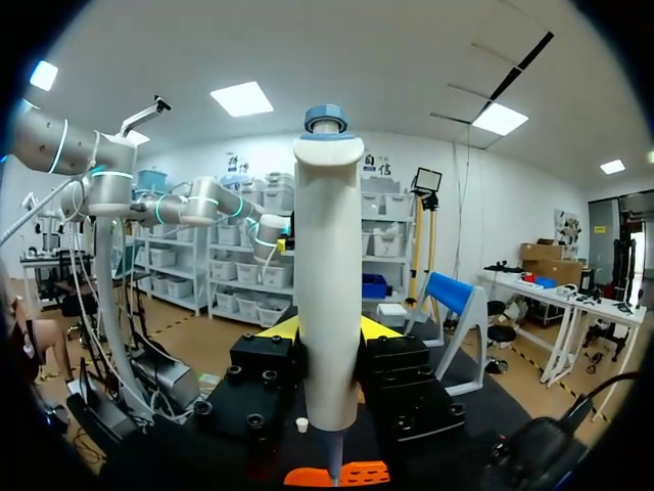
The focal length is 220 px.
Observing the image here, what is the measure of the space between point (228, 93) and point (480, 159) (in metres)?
3.536

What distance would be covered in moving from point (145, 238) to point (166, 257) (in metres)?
0.520

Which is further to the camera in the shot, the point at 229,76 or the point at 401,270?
the point at 401,270

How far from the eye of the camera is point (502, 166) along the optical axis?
99.28 inches

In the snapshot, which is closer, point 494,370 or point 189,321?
point 494,370

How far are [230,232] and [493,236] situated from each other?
3.591 meters

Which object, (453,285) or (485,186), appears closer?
(453,285)

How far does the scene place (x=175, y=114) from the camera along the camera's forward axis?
195.3cm

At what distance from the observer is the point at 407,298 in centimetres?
202.8

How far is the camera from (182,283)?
2573 millimetres

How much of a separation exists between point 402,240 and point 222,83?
2.759 meters

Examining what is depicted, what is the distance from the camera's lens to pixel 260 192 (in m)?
2.309

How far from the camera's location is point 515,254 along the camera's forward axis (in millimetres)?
2478

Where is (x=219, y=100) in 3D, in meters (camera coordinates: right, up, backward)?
(-1.289, 1.586, -1.853)

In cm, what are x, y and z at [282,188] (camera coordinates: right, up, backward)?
(-52.8, 54.3, -224.7)

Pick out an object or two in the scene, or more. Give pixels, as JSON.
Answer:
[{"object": "pipette", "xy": [329, 298]}, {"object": "tray", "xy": [358, 473]}]

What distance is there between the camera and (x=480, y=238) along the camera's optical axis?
100.75 inches

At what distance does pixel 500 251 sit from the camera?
2.518 m
